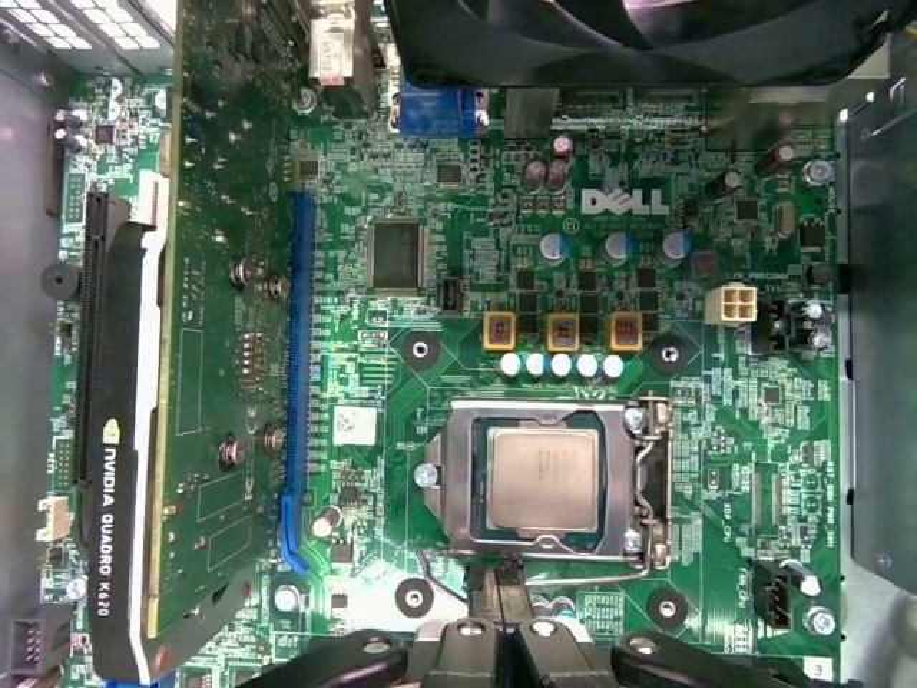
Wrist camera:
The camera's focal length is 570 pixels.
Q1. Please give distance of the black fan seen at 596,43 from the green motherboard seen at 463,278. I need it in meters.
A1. 0.076 m

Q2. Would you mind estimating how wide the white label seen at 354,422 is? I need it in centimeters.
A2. 1.3 cm

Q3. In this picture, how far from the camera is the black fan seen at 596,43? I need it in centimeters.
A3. 11.8 cm

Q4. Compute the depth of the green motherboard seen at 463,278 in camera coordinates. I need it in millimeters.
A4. 175 mm

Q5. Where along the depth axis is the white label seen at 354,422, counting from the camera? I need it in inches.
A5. 6.9 in

